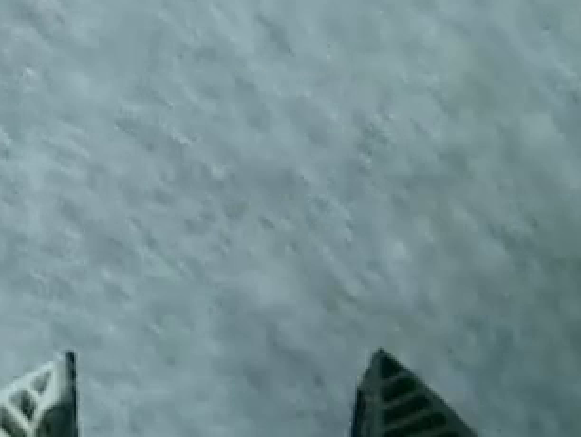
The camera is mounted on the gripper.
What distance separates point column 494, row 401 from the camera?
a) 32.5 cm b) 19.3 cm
b

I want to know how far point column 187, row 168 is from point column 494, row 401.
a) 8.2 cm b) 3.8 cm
a

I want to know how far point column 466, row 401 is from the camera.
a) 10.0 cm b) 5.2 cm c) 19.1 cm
c

